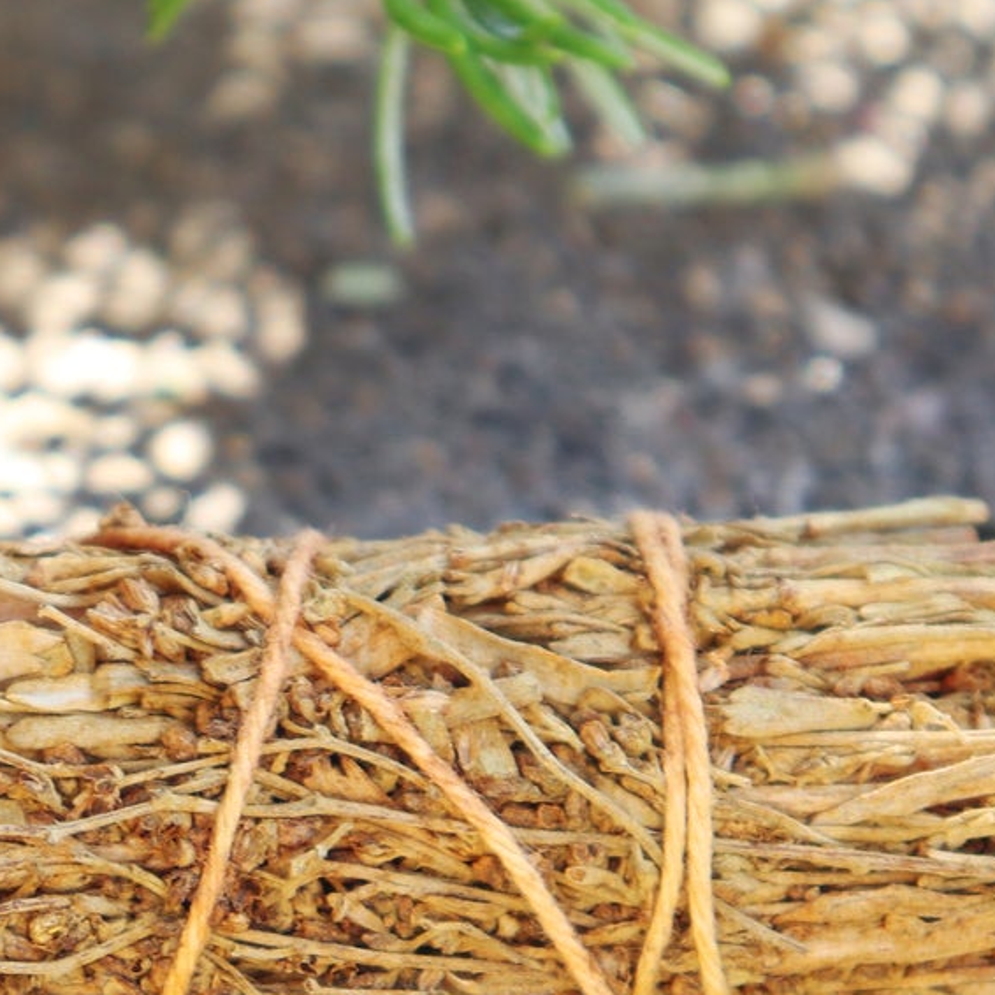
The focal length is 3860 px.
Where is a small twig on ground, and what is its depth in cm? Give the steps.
Location: (709, 185)
Edges: (573, 190), (842, 178)
Apparent span = sqrt((842 - 573)^2 + (190 - 178)^2) = 269 px
Physical span: about 2.4 cm
Distance from the camera = focal length * physical span / apparent span = 3860 * 2.4 / 269 = 34.4 cm
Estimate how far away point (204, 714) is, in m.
0.25
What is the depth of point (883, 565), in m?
0.26
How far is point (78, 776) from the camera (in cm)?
25.2
